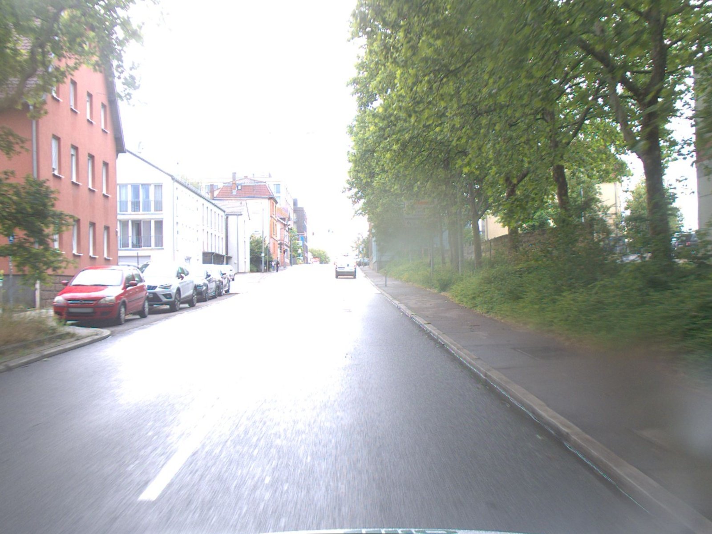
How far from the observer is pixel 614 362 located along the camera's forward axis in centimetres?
1001

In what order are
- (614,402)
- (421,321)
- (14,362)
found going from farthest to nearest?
(421,321)
(14,362)
(614,402)

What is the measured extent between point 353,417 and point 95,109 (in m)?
30.4

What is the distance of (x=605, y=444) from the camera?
5.88 meters

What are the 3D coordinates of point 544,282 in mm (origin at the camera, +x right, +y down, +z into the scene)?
(4423, 350, 16816)

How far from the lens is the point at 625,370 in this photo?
935 cm

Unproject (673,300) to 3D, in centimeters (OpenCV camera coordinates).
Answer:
(449, 45, 1010)

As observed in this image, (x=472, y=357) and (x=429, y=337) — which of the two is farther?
(x=429, y=337)

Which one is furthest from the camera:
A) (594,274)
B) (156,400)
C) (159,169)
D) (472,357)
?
(159,169)

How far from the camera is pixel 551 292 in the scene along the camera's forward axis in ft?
51.7

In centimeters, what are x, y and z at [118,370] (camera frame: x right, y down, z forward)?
(-336, 139, 1019)

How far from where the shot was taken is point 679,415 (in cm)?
670

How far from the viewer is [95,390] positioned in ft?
28.3

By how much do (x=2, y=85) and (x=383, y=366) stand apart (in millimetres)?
8978

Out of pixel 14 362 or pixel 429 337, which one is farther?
pixel 429 337

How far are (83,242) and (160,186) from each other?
27252 mm

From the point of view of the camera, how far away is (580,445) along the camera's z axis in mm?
6017

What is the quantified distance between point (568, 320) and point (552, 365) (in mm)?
4114

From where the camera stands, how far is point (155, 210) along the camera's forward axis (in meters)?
58.0

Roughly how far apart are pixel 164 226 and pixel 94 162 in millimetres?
24425

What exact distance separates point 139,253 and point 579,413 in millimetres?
54327

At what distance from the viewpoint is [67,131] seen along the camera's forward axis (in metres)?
30.2

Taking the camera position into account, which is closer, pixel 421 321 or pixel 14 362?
pixel 14 362
